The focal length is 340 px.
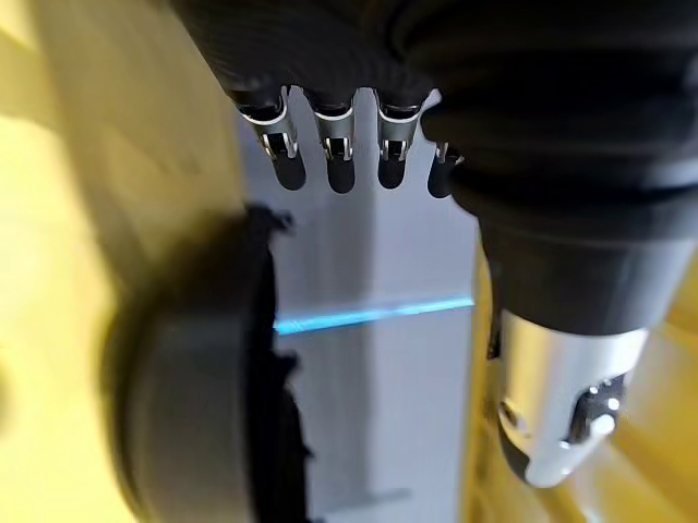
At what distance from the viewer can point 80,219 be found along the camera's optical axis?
0.108 meters

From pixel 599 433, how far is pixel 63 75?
17.3cm

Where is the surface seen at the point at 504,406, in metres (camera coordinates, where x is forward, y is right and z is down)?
(0.074, 0.032, 0.028)

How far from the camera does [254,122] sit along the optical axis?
0.128 meters

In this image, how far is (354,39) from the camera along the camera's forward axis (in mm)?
67

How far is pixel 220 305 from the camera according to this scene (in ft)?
0.427

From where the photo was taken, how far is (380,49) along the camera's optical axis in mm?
68

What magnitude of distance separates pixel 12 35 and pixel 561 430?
0.543 feet

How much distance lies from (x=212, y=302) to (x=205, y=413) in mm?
41

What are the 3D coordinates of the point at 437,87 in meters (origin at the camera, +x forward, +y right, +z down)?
(0.061, 0.014, -0.034)

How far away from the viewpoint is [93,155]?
11.8 centimetres

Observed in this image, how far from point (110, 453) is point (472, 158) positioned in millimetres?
139

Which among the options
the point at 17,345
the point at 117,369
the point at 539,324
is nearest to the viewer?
the point at 539,324

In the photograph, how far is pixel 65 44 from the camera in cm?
10.9

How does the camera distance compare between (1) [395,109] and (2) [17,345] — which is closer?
(2) [17,345]

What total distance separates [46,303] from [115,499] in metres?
0.069

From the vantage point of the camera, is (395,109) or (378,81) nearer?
(378,81)

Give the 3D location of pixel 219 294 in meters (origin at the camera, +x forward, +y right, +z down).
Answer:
(0.137, -0.055, 0.006)

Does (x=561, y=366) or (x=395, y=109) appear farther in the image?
(x=395, y=109)

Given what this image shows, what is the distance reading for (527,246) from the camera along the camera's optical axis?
0.056 m

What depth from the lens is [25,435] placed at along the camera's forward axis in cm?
8.6

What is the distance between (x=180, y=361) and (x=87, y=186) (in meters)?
0.066

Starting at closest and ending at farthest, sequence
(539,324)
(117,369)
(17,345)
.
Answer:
(539,324)
(17,345)
(117,369)
